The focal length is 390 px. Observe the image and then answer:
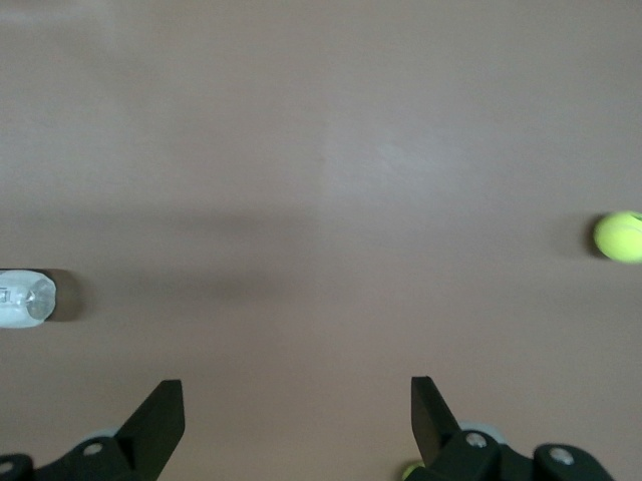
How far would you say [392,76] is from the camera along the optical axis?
1.667ft

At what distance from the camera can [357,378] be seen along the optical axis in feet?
1.868

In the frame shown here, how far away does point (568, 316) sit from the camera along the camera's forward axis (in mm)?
561

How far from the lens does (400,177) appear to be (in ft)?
1.731

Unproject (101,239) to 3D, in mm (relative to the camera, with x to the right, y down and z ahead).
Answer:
(-306, -3, 532)

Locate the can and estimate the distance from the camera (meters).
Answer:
(25, 299), 0.474 meters

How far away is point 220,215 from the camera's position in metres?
0.531

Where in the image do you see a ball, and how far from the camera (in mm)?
(619, 237), 499 mm

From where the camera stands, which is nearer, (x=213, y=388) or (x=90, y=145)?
(x=90, y=145)

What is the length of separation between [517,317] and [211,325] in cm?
44.1

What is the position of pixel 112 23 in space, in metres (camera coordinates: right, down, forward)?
(-0.269, -0.280, 0.491)

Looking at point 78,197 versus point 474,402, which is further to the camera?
point 474,402

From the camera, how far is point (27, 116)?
19.89 inches

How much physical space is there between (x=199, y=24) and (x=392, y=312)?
463 mm

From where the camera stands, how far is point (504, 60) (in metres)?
0.507

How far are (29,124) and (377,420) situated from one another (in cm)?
63.5

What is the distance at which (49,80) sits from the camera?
499mm

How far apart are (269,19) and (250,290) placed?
0.359 meters
